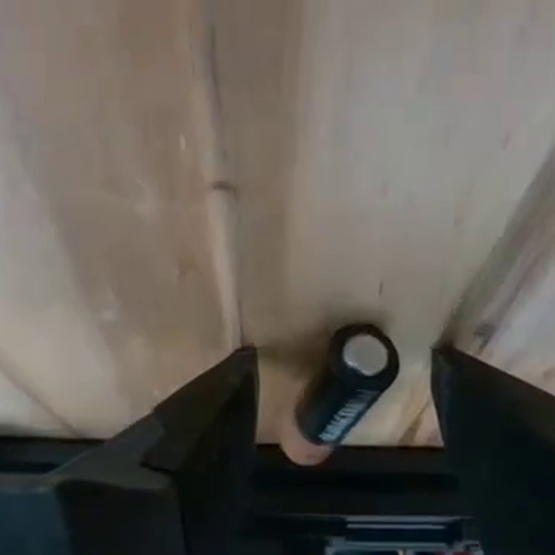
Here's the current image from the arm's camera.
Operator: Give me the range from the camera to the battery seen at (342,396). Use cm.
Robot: Approximately 10 centimetres
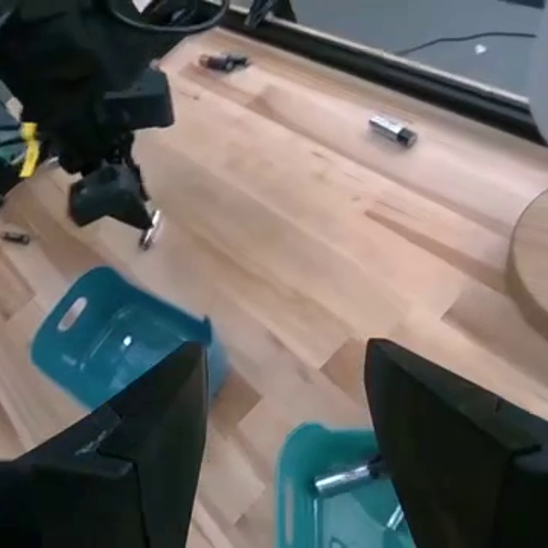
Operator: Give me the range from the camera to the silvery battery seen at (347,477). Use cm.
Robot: Approximately 33 centimetres
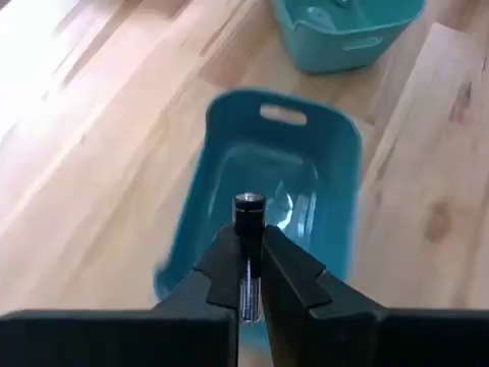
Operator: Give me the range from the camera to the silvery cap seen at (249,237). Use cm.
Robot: Approximately 10 centimetres
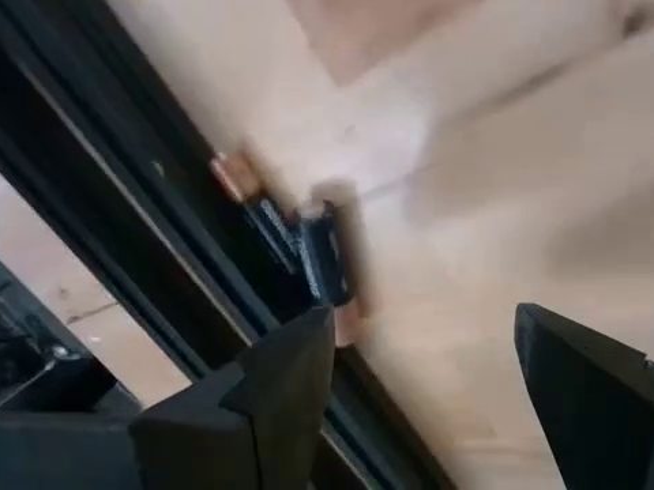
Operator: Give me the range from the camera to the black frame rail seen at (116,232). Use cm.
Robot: Approximately 16 centimetres
